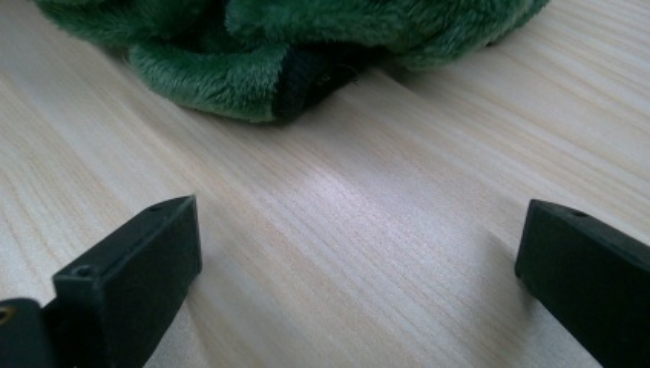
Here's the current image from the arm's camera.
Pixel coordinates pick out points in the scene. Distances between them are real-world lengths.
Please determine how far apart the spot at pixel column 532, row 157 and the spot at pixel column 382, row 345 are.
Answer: 0.082 m
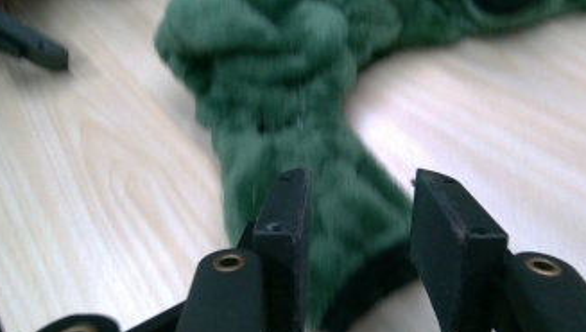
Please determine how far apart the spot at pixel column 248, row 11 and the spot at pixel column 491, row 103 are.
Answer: 0.115 m
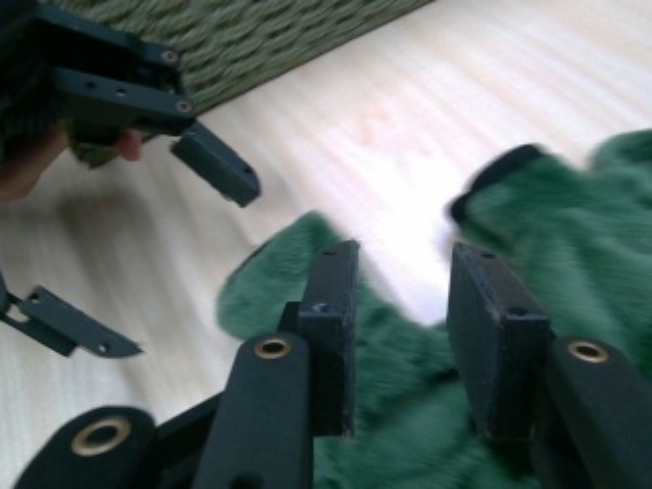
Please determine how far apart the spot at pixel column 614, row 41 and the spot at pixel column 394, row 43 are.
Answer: 0.139 m
